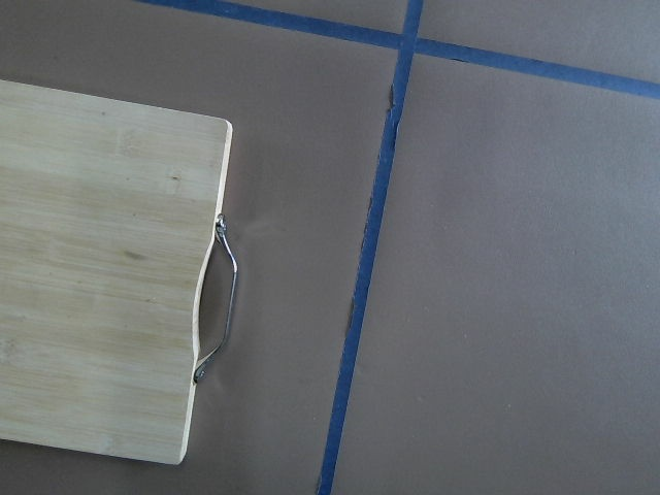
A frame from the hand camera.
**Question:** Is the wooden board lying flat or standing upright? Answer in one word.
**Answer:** Flat

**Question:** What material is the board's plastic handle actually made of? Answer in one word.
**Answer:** Metal

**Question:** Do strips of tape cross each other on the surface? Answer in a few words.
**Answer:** Yes, they cross.

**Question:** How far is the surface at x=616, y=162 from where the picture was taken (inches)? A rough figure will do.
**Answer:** approx. 13 inches

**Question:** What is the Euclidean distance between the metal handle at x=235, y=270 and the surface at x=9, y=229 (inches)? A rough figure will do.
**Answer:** approx. 6 inches

